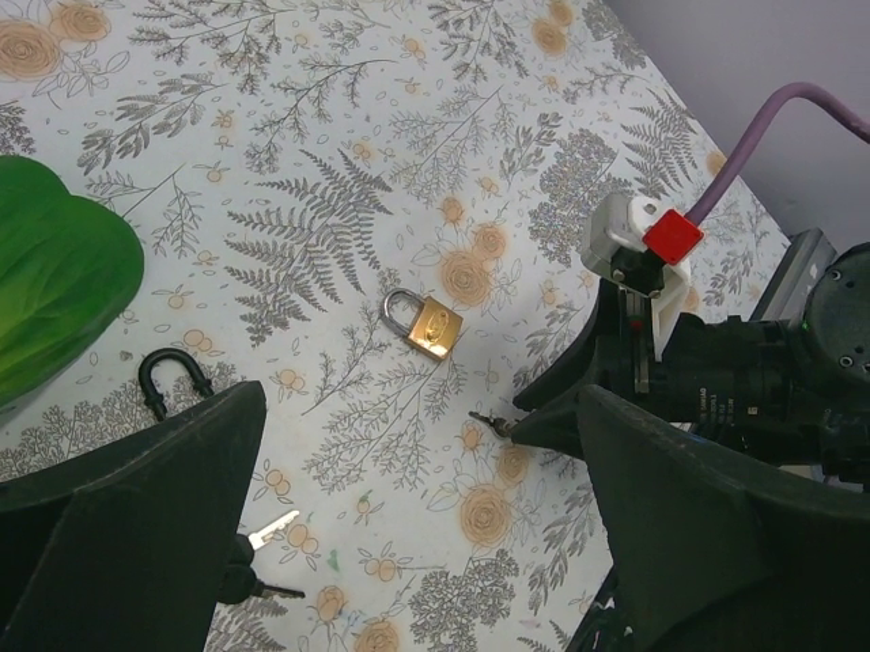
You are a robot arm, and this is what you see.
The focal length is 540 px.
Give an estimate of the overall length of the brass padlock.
about 58 mm

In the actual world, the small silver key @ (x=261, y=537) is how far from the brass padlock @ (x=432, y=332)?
about 168 mm

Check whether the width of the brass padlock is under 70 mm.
yes

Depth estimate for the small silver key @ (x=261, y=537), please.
about 306 mm

